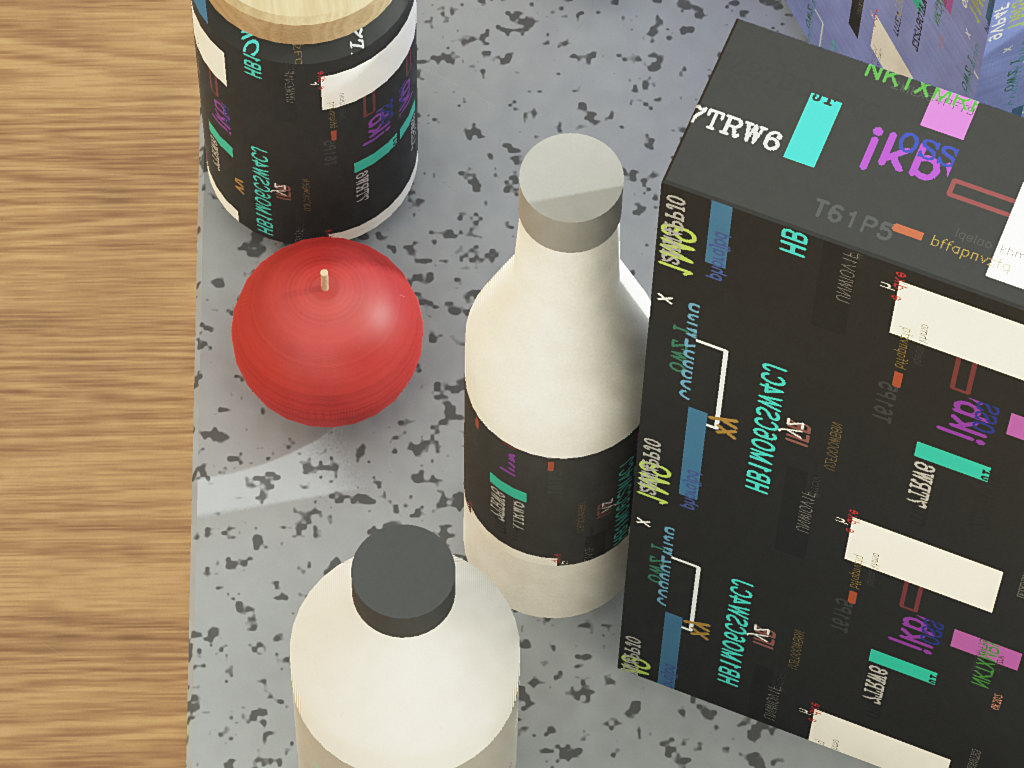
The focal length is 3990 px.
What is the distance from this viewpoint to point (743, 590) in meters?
1.23

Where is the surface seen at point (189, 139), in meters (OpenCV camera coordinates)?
(-0.195, -0.148, 2.410)

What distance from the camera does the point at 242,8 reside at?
4.182 feet

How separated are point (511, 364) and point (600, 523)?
9.5cm

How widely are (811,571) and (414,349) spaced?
0.19 metres

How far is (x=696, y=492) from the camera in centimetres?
119.0

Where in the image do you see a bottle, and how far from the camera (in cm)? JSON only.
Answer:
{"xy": [556, 391], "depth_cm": 119.8}

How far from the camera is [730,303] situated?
108.8 cm

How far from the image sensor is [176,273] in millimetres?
2365

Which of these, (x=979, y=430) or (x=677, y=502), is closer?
(x=979, y=430)

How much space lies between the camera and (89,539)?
2.28 meters

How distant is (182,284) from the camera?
92.98 inches

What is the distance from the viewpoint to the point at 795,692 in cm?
128.0

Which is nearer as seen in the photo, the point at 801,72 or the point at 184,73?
the point at 801,72

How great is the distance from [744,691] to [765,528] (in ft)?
0.39

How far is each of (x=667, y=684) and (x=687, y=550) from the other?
10.1 centimetres

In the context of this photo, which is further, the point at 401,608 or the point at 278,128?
the point at 278,128

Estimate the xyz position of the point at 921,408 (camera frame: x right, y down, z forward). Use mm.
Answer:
(113, 7, 1095)
